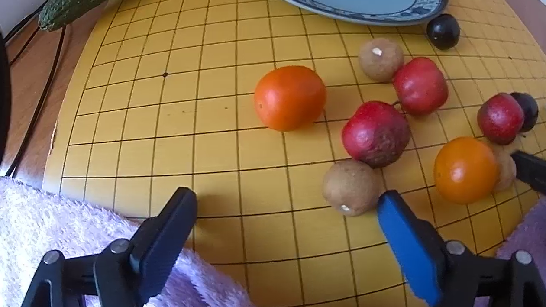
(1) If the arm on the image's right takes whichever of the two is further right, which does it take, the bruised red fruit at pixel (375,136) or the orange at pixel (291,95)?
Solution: the bruised red fruit
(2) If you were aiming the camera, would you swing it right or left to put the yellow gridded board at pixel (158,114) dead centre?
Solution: left
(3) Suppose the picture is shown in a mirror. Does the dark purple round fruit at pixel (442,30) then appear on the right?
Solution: no
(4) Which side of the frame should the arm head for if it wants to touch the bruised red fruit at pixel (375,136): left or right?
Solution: right
